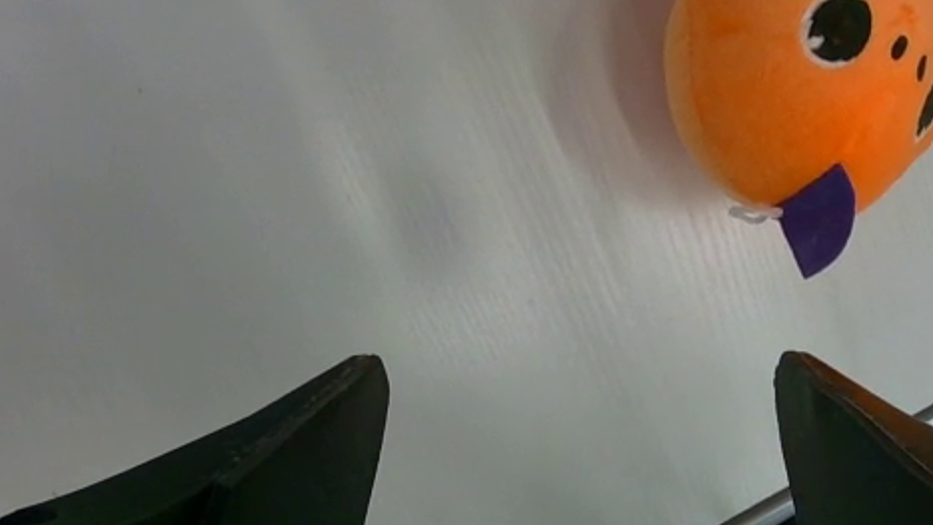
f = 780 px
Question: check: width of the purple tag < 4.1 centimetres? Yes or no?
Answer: Yes

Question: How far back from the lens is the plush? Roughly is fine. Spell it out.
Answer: Twenty-four centimetres

